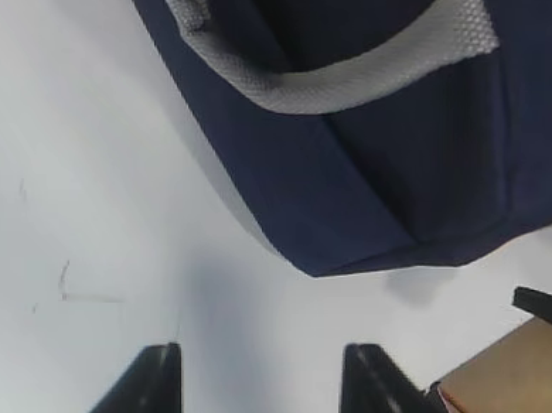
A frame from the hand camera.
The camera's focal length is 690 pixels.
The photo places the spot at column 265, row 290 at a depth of 43cm.
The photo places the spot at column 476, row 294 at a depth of 48cm.
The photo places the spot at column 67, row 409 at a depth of 38cm.
